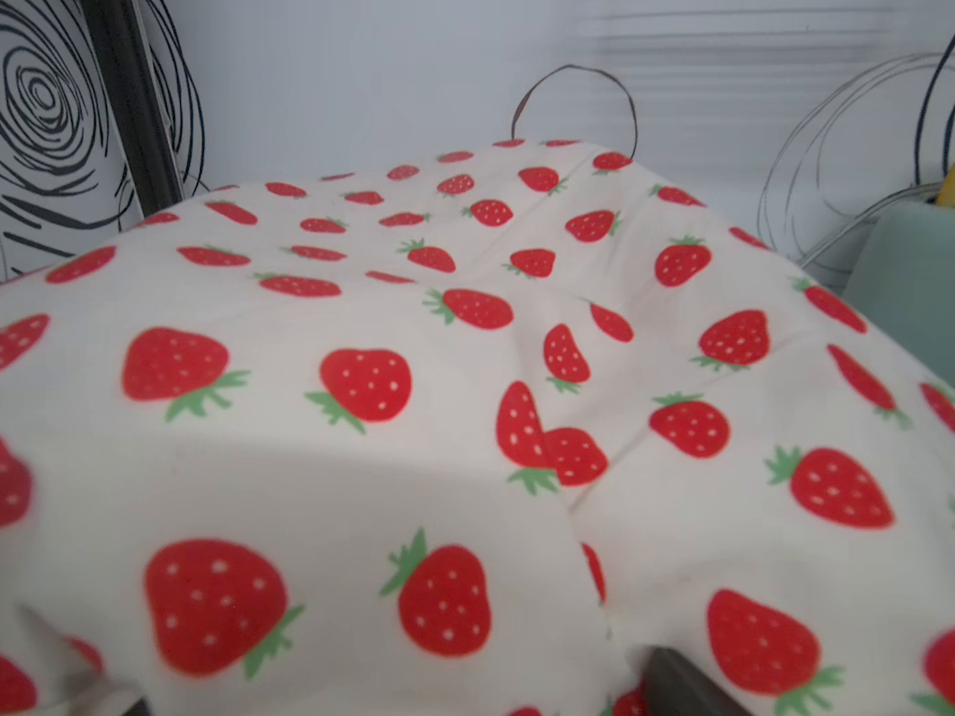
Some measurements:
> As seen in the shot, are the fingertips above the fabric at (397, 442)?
no
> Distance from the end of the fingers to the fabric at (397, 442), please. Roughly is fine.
5 centimeters
